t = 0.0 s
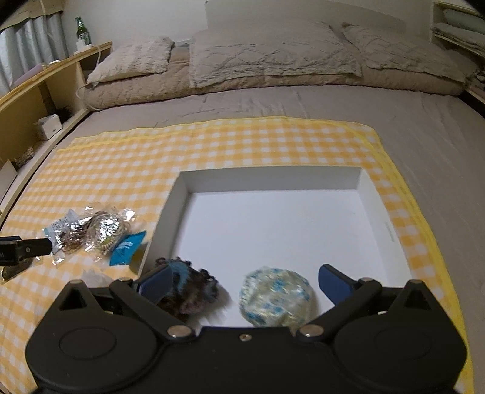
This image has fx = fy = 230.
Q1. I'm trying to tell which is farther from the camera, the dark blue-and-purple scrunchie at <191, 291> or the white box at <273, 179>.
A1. white box

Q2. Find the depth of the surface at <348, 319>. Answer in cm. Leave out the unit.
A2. 6.2

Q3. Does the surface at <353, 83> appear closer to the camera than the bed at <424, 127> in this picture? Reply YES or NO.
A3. NO.

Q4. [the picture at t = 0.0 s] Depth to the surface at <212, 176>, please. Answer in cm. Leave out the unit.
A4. 36.8

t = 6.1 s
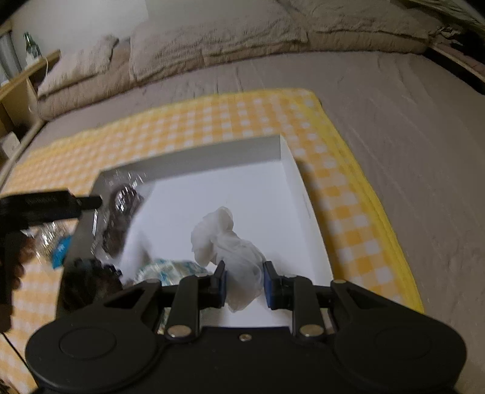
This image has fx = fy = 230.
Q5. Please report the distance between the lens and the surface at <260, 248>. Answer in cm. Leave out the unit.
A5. 26.5

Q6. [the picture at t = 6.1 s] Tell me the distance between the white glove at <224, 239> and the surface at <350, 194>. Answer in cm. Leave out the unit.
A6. 23.1

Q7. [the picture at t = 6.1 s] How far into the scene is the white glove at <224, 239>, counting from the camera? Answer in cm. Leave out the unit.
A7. 13.3

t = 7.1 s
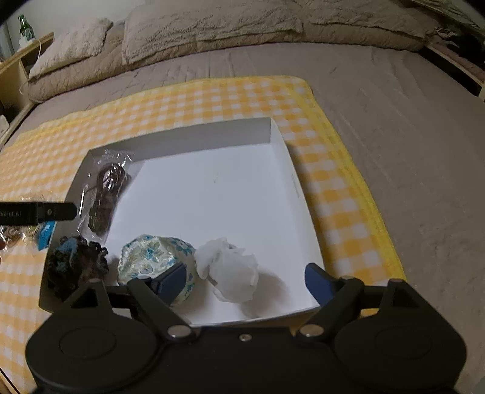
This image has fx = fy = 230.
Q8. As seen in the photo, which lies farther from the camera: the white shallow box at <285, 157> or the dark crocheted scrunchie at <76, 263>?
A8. white shallow box

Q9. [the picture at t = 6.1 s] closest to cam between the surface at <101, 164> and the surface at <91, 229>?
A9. surface at <91, 229>

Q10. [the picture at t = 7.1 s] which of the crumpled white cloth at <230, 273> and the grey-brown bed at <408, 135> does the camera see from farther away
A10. grey-brown bed

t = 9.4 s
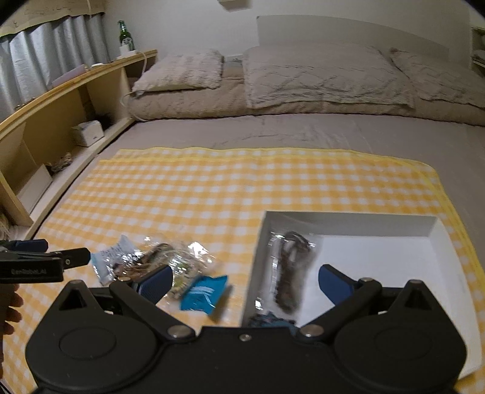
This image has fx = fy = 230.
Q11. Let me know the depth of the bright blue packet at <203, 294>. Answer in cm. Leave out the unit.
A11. 28.2

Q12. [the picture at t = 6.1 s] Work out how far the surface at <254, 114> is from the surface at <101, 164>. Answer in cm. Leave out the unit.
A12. 35.6

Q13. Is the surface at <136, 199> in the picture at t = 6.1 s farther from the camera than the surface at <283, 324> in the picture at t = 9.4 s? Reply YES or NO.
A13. YES.

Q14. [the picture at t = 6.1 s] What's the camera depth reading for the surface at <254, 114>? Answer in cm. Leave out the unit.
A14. 44.5

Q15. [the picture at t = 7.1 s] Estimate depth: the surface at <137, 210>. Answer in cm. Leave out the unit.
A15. 28.6

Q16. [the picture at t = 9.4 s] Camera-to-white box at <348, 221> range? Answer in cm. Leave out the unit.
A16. 33.0

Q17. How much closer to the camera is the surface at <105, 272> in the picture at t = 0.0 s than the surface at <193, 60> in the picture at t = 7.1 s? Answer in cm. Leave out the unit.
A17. 31.1

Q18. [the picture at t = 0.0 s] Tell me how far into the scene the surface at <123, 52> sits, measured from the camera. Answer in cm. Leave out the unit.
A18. 69.6

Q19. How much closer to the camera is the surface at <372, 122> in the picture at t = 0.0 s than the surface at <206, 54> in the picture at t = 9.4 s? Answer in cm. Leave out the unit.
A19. 26.2

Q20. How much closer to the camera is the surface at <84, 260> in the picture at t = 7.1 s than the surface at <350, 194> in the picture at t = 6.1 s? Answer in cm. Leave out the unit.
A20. 9.5

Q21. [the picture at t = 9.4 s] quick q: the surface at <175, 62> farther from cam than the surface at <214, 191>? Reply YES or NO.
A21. YES.

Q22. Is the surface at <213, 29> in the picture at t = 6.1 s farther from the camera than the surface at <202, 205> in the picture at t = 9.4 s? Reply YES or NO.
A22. YES.

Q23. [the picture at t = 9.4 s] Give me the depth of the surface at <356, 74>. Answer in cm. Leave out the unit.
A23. 69.3

